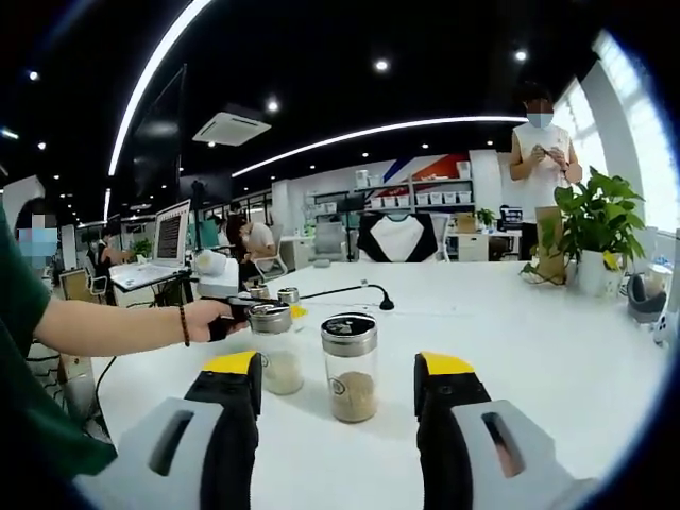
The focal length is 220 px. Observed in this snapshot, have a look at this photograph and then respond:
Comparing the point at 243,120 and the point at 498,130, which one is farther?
the point at 498,130

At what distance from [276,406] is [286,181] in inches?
233.33

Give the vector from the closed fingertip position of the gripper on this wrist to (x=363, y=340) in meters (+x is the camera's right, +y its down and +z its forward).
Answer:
(0.011, 0.020, 0.058)

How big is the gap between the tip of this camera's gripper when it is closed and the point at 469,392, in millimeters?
75

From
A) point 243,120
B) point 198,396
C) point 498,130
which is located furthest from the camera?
point 498,130

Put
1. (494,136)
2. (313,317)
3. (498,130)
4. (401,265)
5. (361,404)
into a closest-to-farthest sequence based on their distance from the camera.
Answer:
(361,404) < (313,317) < (401,265) < (498,130) < (494,136)

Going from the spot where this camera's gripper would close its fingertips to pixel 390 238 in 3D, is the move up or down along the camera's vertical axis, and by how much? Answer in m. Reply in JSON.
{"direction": "up", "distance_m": 0.151}

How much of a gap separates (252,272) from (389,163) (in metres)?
4.361

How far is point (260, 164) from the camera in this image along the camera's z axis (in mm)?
4496

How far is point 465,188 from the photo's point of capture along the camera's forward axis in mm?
4181

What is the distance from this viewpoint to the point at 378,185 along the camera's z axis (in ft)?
16.916

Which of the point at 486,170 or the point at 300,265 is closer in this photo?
the point at 300,265

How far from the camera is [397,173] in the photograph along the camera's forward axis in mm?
5052

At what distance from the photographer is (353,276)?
2.887 ft

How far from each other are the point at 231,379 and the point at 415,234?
1291 millimetres

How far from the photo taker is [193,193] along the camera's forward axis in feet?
5.336

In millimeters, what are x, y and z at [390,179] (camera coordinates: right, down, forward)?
(1278, -1846, 5149)

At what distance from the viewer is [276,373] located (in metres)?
0.245

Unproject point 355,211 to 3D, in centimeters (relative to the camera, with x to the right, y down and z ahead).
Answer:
(32.0, -78.7, 406.2)

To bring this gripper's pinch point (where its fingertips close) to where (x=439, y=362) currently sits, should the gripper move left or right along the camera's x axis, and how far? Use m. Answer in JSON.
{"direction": "right", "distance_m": 0.036}

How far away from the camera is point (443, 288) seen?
0.622 meters

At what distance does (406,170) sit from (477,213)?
2.768 meters

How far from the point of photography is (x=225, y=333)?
309mm

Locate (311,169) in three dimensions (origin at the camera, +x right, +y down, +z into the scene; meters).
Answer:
(-0.680, -2.228, 5.540)

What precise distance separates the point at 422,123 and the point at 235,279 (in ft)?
12.379

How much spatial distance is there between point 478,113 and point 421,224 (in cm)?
344.0
